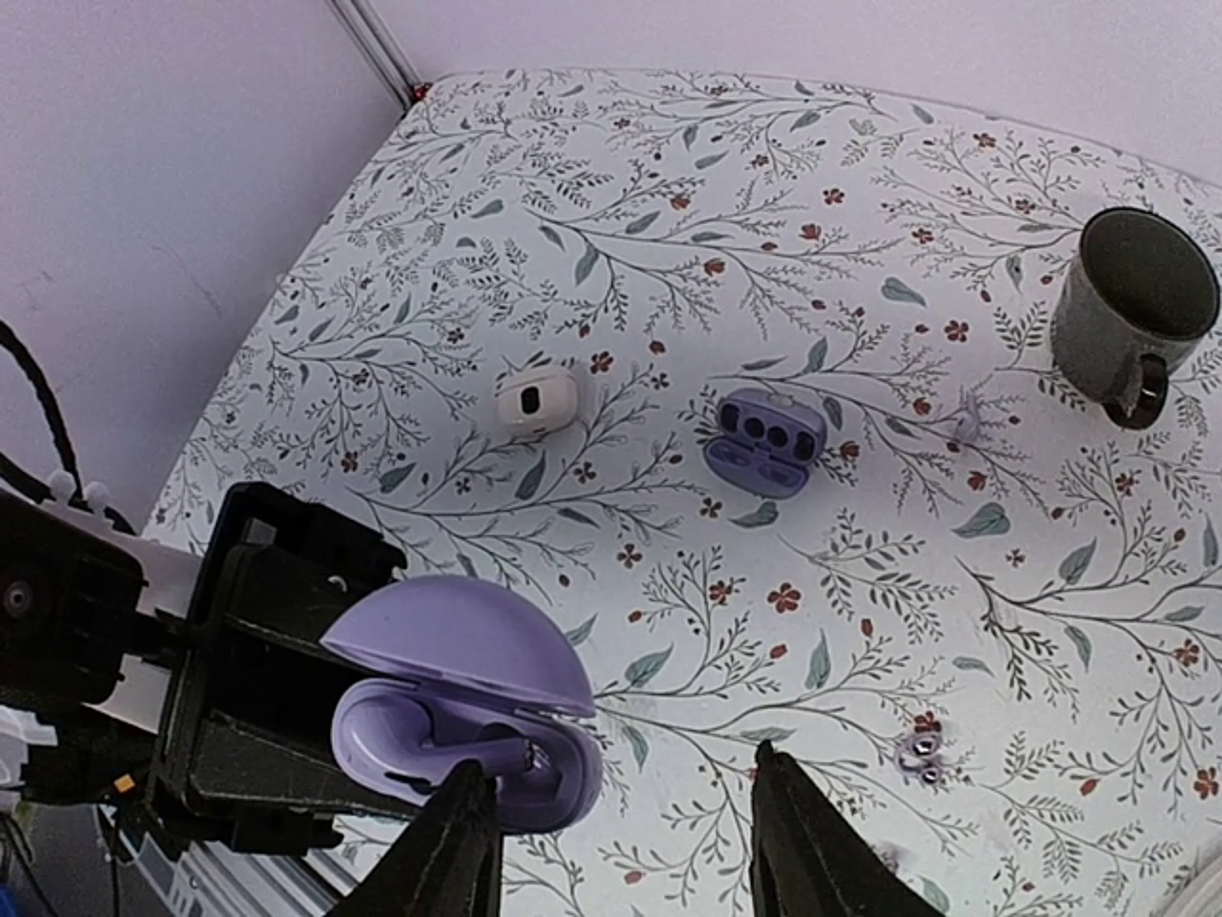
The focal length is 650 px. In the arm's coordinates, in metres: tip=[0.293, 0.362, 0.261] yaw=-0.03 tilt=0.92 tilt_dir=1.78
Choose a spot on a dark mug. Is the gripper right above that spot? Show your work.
Dark mug: at (1138, 297)
Where the gripper would land: (762, 750)
Error right in the image: about 0.267 m
Error up in the image: about 0.215 m
Image right, in the arm's axes = (cos(yaw), sin(yaw)) = (cos(-0.03), sin(-0.03)) = (1.000, -0.030)
Image up, in the arm's axes = (-sin(yaw), cos(yaw)) = (0.030, 1.000)
Move = error right * image right + error up * image up = 0.267 * (1.000, -0.030) + 0.215 * (0.030, 1.000) = (0.273, 0.207) m
Goal = tip + move = (0.293, 0.362) + (0.273, 0.207) = (0.566, 0.569) m
Distance to move = sqrt(0.273^2 + 0.207^2) = 0.343 m
Lined up (within 0.02 m)? 0.343 >= 0.02, so no
